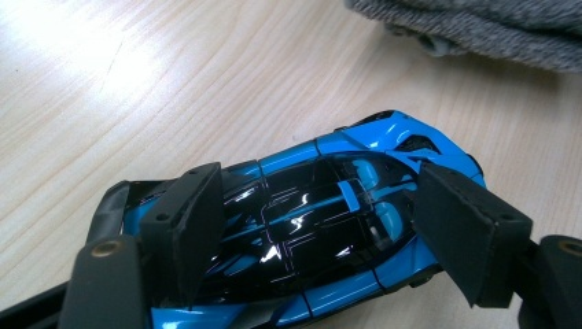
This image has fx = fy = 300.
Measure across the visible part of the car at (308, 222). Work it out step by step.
Real span ≈ 5.4 cm
Edges: (284, 149), (338, 310)
Span in pixels = sqrt((338 - 284)^2 + (310 - 149)^2) = 170 px
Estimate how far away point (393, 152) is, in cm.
10.3
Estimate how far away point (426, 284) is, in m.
0.119
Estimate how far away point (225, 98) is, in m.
0.167
